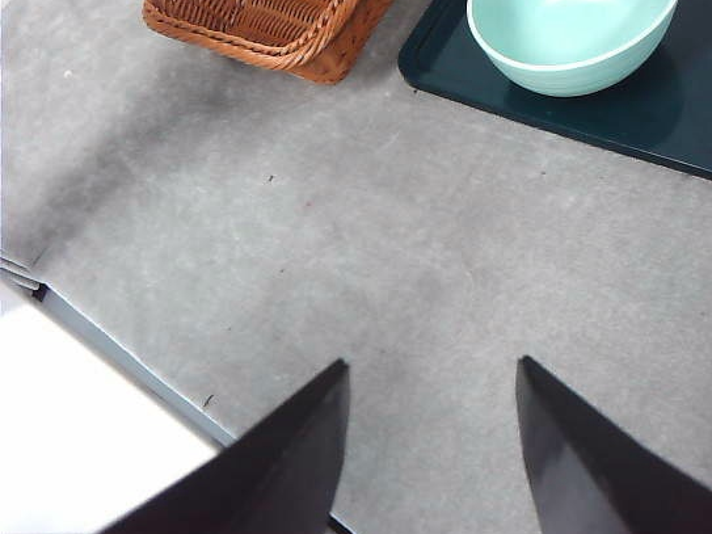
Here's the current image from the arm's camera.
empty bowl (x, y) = (576, 3)
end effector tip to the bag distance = no bag in this image
